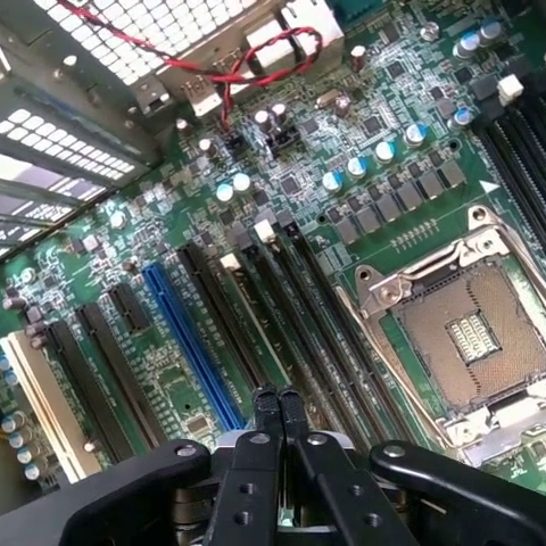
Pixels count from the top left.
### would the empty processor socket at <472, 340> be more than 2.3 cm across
Yes

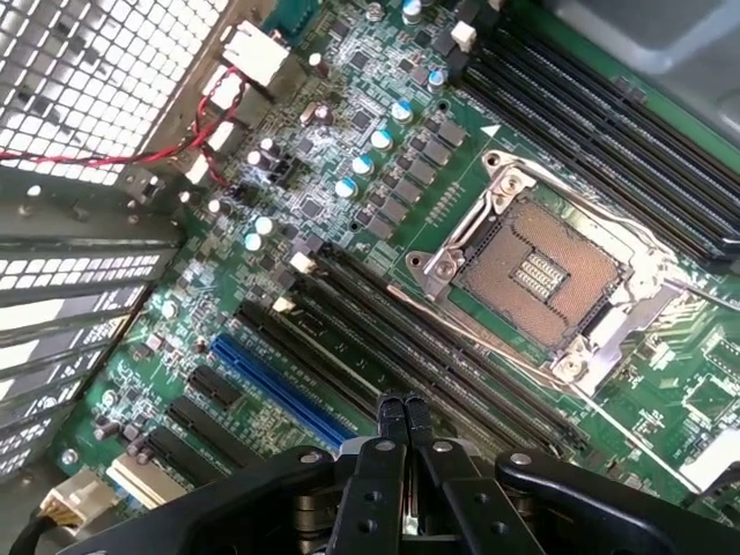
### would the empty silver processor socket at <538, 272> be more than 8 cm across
No

